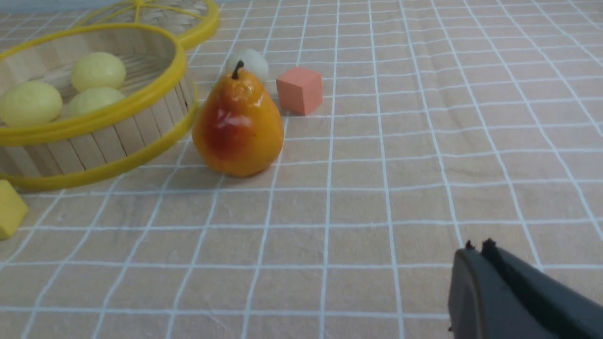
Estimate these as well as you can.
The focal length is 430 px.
the basket seen at column 94, row 136 depth from viewpoint: 36.9 centimeters
the surface at column 84, row 202 distance to camera: 37.4 centimeters
farther from lens, the surface at column 226, row 278 or the surface at column 166, row 128: the surface at column 166, row 128
the surface at column 424, row 130 depth: 41.8 centimeters
